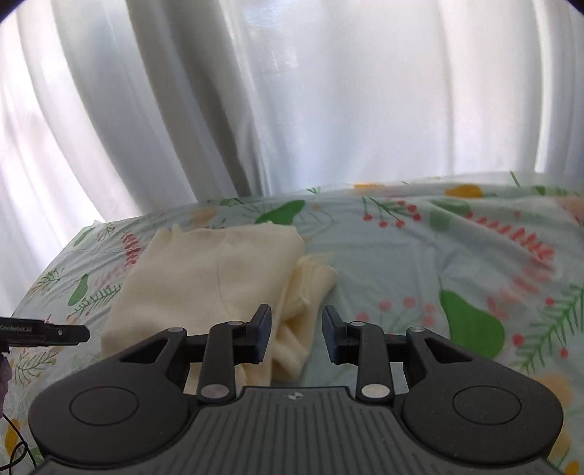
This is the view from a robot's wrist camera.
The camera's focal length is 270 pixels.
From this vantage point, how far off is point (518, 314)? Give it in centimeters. 17.9 cm
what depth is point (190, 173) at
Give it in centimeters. 48.3 cm
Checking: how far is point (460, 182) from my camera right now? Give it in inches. 14.9 in
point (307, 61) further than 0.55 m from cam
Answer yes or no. No
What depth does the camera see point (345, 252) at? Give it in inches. 12.1 in
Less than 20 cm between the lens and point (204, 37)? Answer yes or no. No
